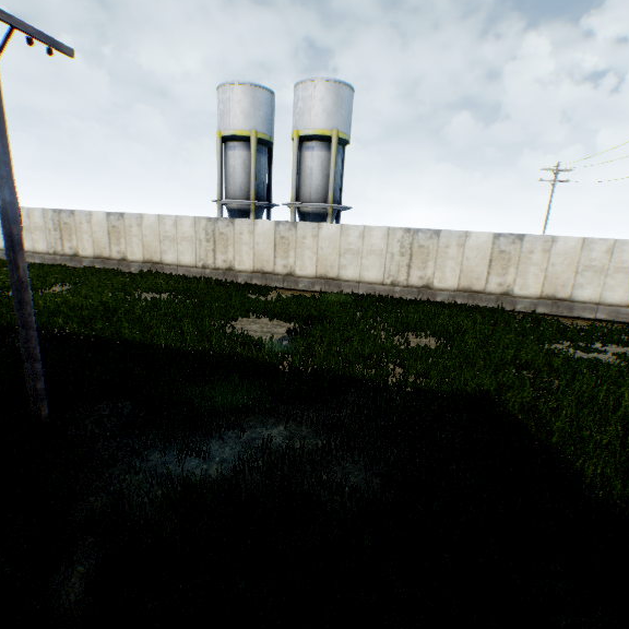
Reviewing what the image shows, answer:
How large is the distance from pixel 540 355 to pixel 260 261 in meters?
14.4

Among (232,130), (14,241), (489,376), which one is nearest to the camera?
(14,241)

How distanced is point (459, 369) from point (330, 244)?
38.0 ft

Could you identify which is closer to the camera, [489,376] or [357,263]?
[489,376]

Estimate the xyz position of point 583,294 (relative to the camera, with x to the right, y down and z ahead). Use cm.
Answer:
(1244, -94, 1633)

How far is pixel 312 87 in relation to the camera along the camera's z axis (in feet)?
73.6

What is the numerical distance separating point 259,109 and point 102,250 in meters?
14.1

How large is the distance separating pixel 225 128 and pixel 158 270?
11195 millimetres

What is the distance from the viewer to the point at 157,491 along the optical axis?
181 inches

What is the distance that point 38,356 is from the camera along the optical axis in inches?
207

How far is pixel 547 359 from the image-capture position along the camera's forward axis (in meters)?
9.57

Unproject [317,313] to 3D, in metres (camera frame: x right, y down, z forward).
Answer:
(0.09, -0.03, 13.53)

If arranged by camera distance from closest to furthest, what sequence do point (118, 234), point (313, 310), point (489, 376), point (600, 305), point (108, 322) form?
point (489, 376), point (108, 322), point (313, 310), point (600, 305), point (118, 234)

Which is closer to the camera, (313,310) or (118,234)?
(313,310)

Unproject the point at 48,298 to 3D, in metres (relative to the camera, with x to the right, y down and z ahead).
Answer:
(-10.55, -0.63, 13.73)

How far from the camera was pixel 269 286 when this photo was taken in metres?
18.7

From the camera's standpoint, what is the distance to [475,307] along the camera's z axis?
17.1 metres

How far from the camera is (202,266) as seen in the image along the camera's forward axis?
20736 millimetres

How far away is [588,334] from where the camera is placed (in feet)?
43.5

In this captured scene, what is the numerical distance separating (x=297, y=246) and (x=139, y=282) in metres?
8.31

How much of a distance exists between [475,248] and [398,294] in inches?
167

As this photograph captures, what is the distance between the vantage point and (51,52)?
4.91 m

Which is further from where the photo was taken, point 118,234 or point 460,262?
point 118,234
